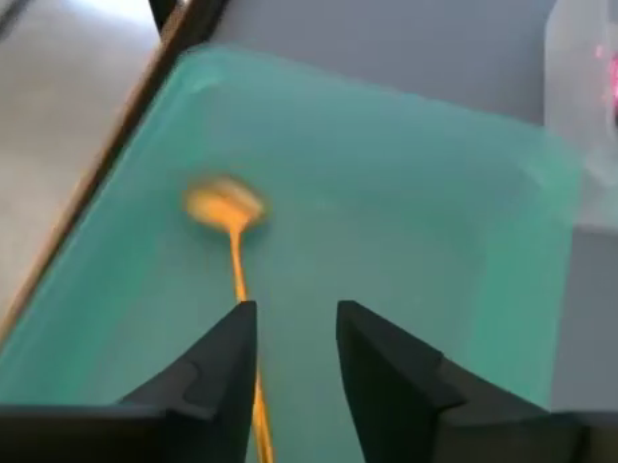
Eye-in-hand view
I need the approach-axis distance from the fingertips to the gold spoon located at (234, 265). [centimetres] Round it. 11
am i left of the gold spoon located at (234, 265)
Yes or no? No.
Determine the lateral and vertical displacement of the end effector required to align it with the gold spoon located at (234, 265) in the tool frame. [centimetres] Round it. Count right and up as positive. (-2, -3)
